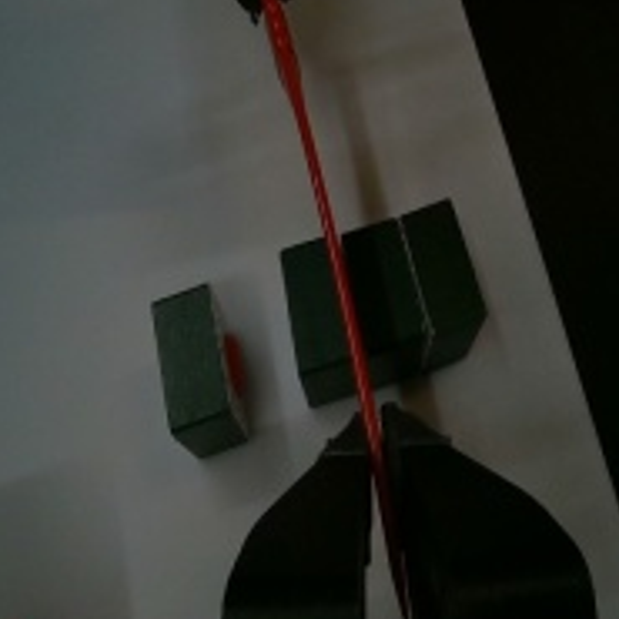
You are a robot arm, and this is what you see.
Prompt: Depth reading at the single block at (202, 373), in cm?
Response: 17.4 centimeters

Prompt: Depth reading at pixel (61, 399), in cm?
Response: 21.3 centimeters

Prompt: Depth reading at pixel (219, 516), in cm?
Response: 19.2 centimeters

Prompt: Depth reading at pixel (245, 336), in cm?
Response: 21.4 centimeters

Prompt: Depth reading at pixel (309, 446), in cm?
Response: 19.7 centimeters

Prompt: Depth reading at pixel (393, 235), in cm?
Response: 17.9 centimeters

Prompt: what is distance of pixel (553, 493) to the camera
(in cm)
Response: 18.2 centimeters

